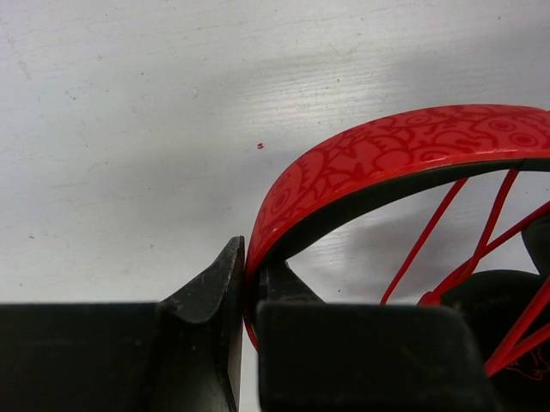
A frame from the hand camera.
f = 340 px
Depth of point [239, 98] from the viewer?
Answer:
about 9.1 inches
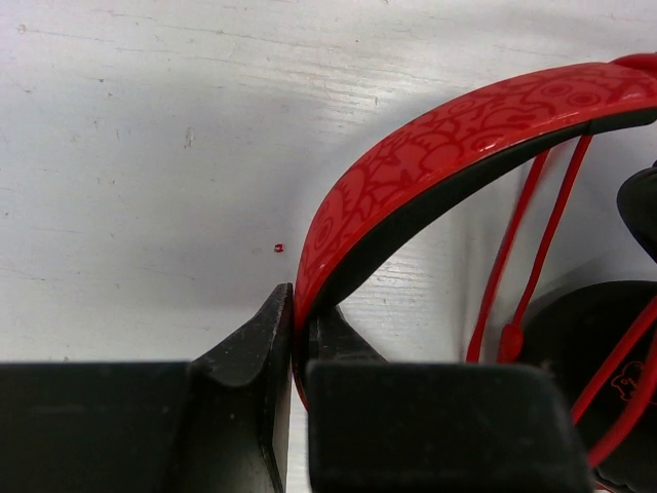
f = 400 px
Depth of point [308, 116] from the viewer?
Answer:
about 6.4 inches
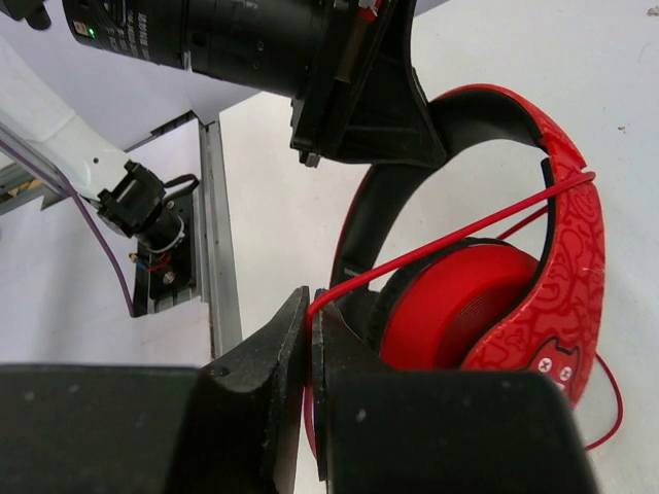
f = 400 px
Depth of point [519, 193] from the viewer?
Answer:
about 17.7 inches
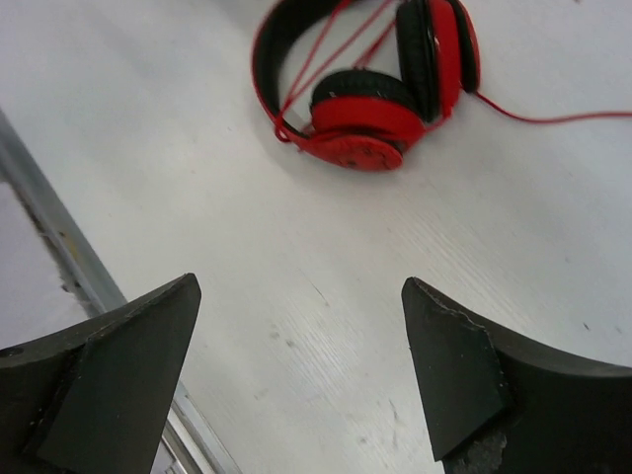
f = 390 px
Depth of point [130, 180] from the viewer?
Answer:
about 15.6 inches
